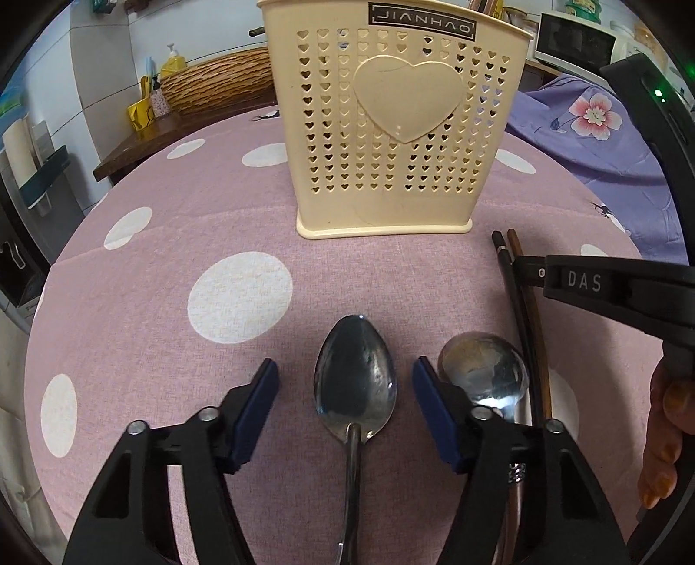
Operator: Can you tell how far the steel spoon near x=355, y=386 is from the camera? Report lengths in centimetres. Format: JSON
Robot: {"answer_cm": 10.9}
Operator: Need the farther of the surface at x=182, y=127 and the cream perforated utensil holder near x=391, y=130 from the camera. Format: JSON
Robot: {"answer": "surface at x=182, y=127"}
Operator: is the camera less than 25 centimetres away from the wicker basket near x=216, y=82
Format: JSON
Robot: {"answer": false}
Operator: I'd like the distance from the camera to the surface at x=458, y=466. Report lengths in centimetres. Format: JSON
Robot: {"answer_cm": 5.9}
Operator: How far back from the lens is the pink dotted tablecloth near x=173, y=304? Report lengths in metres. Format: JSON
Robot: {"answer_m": 0.150}
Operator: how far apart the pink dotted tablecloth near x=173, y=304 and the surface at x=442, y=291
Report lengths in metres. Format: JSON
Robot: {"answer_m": 0.174}
